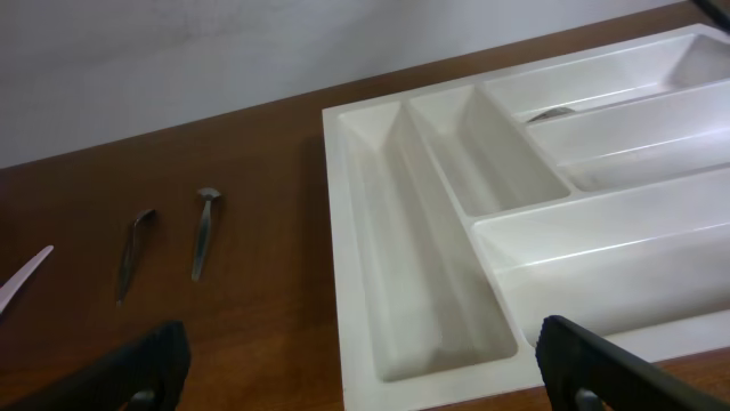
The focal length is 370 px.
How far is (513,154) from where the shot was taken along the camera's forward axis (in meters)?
0.340

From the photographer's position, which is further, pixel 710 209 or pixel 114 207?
pixel 114 207

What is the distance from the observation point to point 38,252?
15.99 inches

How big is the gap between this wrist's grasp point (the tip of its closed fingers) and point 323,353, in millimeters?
174

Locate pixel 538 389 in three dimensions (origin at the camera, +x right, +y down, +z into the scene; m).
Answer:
(0.098, 0.105, 0.210)

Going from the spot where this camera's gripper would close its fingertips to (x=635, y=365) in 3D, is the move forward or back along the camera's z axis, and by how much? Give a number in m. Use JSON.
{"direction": "back", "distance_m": 0.029}

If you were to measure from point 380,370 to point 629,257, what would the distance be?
0.662ft

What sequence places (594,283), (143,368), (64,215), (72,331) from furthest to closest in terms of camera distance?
(64,215) → (72,331) → (594,283) → (143,368)

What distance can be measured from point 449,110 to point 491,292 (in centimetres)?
25.4

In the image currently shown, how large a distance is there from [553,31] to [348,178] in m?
0.500

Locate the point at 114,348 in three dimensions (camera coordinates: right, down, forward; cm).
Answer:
(-20.0, 11.3, 29.0)

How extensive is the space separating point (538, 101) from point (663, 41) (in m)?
0.142

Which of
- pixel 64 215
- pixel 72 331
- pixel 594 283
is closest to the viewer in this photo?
pixel 594 283

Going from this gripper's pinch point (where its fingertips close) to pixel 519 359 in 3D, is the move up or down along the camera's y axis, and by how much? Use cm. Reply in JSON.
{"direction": "down", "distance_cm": 4.9}

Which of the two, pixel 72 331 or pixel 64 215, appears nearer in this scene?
pixel 72 331

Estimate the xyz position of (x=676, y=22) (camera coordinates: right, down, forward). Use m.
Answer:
(0.460, -0.273, 0.544)

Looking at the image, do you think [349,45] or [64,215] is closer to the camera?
[64,215]

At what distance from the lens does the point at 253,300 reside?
299mm

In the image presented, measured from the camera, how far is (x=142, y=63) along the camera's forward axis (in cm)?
55.3

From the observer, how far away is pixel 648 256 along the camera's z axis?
0.271 meters

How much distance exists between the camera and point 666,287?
0.825ft

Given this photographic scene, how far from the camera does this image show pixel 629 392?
0.064 m

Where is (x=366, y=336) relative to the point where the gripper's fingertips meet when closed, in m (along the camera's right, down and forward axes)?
(0.001, 0.044, 0.127)

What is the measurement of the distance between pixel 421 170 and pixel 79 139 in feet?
1.890

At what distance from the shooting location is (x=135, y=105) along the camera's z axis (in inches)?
23.04

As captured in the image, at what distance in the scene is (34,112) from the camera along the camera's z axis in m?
0.568

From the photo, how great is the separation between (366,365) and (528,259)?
0.502 ft
